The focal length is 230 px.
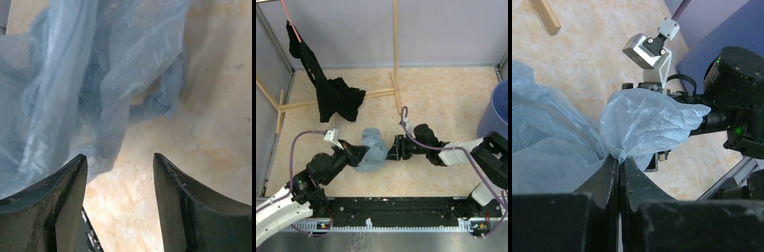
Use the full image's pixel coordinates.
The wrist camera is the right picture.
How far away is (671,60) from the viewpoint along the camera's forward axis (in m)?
0.67

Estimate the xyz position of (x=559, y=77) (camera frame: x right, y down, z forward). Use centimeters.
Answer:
(-13.1, -8.1, 37.0)

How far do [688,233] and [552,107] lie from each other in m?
0.28

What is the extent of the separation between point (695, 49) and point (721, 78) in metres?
0.40

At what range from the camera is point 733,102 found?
0.28m

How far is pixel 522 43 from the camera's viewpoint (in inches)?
13.60

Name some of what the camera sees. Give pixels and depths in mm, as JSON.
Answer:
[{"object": "bag", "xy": [641, 123], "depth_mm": 132}]

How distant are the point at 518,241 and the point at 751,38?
0.57m

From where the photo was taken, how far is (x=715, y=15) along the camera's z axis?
0.78 m

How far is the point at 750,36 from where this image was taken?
1.627 feet

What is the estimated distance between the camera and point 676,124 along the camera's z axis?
0.454 feet

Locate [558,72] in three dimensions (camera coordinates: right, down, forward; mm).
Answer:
(-134, -91, 374)

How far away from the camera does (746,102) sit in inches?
10.85

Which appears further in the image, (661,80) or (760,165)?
(760,165)

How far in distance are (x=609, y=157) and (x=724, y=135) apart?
2.125 ft

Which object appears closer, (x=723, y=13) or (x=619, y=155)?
(x=619, y=155)

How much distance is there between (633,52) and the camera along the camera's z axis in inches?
10.50

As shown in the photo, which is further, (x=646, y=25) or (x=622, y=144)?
(x=646, y=25)
